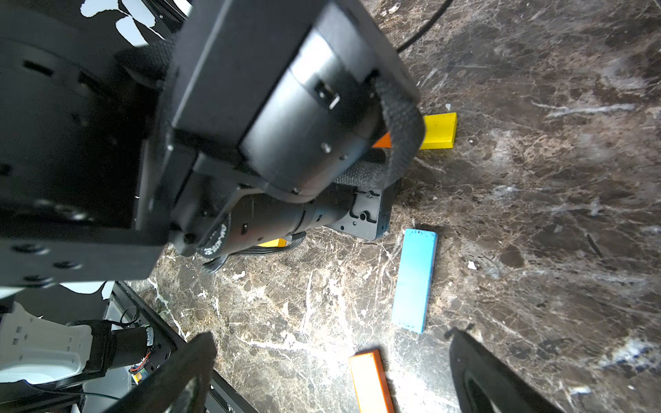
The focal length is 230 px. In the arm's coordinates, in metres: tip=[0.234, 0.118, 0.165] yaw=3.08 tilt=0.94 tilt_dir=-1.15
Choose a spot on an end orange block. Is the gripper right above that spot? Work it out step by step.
End orange block: pixel (373, 393)
Going straight down, the gripper lands at: (413, 319)
Offset right in the picture ≈ -0.044 m
Offset up in the picture ≈ -0.062 m
Picture right, in the arm's axes = (cos(yaw), sin(yaw)) = (cos(3.08), sin(3.08)) = (-0.998, 0.062)
Picture up, in the arm's axes = (-sin(yaw), cos(yaw)) = (-0.062, -0.998)
Move = offset right * picture right + offset up * picture up = -0.044 * (-0.998, 0.062) + (-0.062) * (-0.062, -0.998) = (0.048, 0.059) m
Target = tip + move = (0.234, 0.118) + (0.048, 0.059) = (0.282, 0.177) m
Length of the move = sqrt(0.048^2 + 0.059^2) = 0.076 m
Lined up (within 0.02 m)? 0.076 >= 0.02, so no
